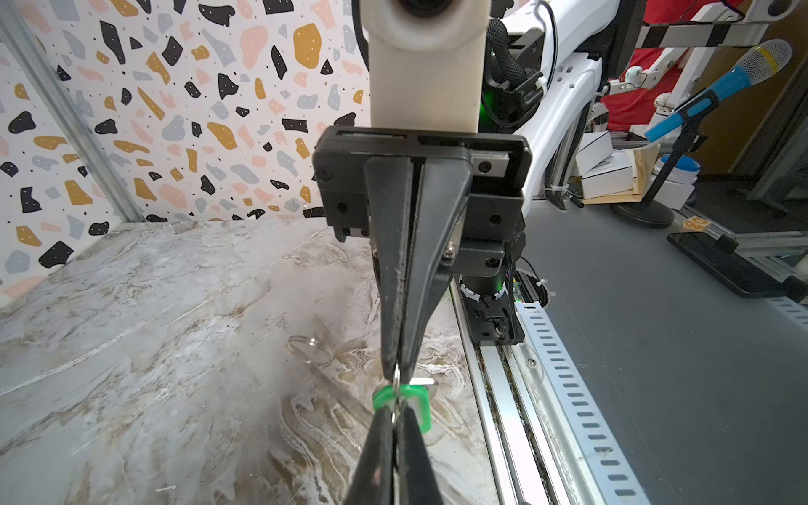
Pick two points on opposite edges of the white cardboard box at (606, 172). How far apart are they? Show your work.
Real size ≈ 7.3 cm
Opposite edges: (603, 160), (611, 193)
Apparent size = √((611 - 603)² + (193 - 160)²) = 34 px
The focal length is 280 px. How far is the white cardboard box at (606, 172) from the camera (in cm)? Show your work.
Distance from the camera = focal length × real size / apparent size = 280 × 7.3 / 34 = 60.1 cm
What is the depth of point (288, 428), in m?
0.303
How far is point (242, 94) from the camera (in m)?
0.570
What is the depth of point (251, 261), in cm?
53.1
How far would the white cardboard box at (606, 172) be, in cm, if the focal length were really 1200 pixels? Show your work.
Distance from the camera = focal length × real size / apparent size = 1200 × 7.3 / 34 = 257.6 cm
